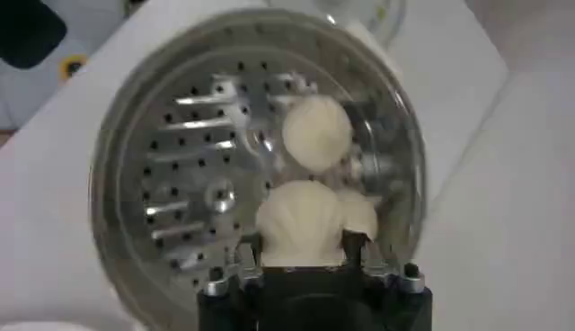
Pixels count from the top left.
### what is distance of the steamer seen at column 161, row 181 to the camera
273 mm

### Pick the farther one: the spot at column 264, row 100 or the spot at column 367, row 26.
the spot at column 367, row 26

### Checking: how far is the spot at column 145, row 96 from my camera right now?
255 mm

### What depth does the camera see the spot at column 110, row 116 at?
197 mm

